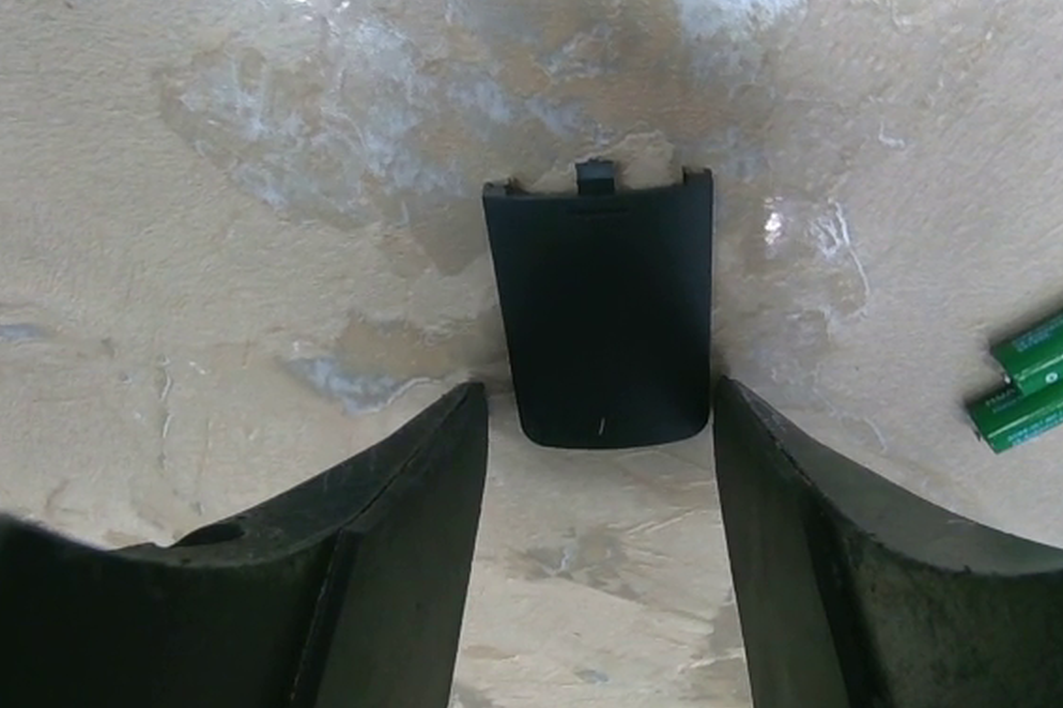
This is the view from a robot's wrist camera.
> I'd like to know the width of the small black cover. Measure in centimeters. No need to be exact. Digits only.
4
> how far away is the small black cover from the camera in this shot
Measure in centimeters. No need to be exact. Digits only.
13
